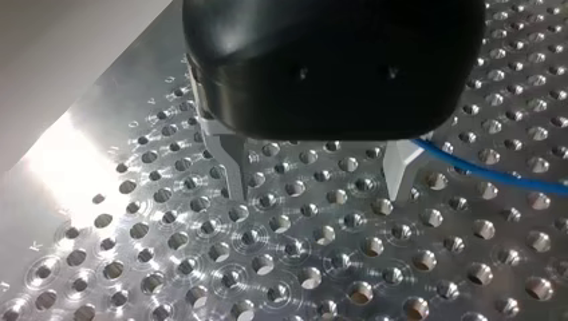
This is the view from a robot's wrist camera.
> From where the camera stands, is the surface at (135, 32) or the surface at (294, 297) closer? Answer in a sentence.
The surface at (294, 297) is closer to the camera.
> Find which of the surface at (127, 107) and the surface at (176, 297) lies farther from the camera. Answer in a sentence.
That's the surface at (127, 107).
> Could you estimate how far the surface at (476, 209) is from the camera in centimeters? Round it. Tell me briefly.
Looks like 17cm.
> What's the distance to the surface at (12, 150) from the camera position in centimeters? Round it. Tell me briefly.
Somewhere near 23cm.
